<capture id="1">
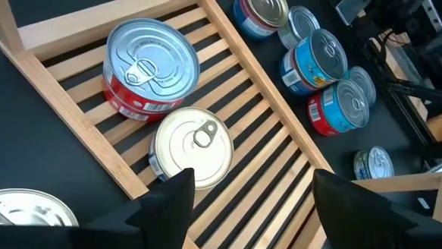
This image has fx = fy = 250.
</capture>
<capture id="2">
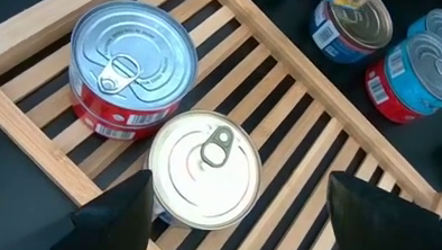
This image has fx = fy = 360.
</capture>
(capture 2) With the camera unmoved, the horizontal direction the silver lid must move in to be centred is left.
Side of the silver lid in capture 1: left.
